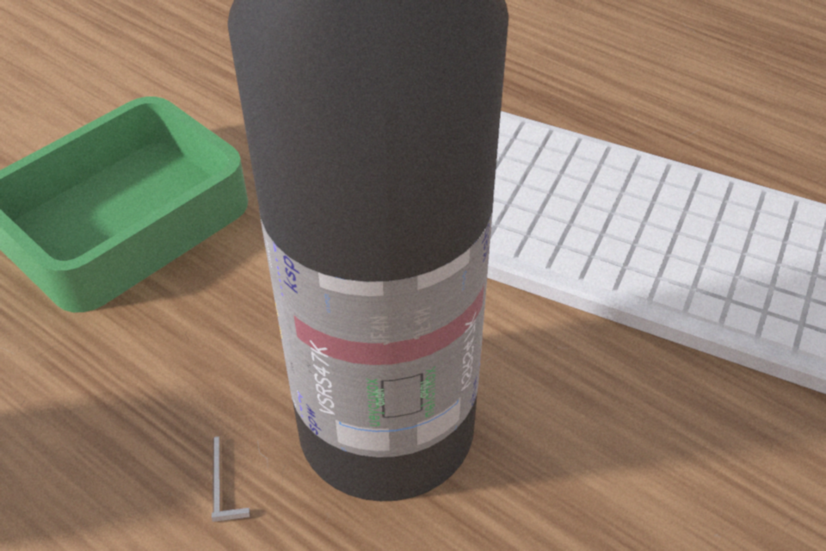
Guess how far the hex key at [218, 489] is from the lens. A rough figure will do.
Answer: About 44 centimeters
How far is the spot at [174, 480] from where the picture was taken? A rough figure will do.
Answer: About 44 centimeters
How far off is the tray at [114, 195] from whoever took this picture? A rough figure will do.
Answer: About 57 centimeters
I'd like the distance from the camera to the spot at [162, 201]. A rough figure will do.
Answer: About 57 centimeters
